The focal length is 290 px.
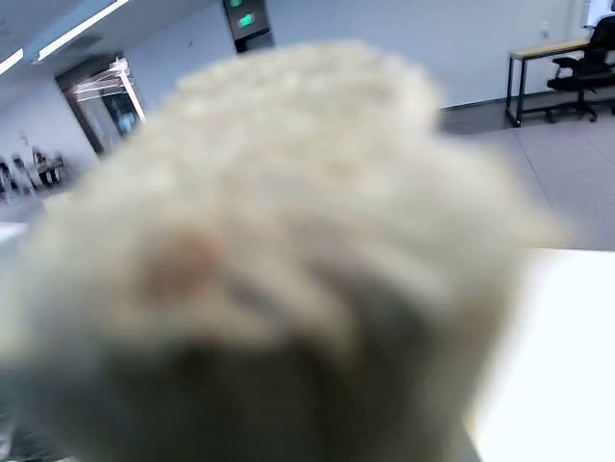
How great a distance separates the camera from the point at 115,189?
0.052m

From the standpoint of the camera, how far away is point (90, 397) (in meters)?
0.051

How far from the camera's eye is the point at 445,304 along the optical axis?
4.8cm

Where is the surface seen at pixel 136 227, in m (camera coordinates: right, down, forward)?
(-0.027, -0.004, 0.046)

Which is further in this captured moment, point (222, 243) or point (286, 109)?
point (286, 109)

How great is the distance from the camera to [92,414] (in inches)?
2.03

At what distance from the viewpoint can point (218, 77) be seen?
0.082 metres

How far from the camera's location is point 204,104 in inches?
2.84

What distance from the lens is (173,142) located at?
0.191ft

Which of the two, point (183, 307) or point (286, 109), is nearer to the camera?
point (183, 307)

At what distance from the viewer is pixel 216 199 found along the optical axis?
0.155ft

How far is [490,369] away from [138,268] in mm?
69

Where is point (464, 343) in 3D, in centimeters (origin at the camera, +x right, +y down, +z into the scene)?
(2.8, 1.6, 5.2)

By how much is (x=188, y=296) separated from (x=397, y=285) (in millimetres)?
32

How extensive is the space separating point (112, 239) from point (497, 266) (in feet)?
0.205

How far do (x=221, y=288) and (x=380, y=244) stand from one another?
25 millimetres

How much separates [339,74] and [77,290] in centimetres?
7.4

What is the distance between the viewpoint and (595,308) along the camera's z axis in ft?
1.092

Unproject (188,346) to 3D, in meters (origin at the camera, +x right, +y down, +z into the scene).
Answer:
(-0.018, 0.015, 0.046)
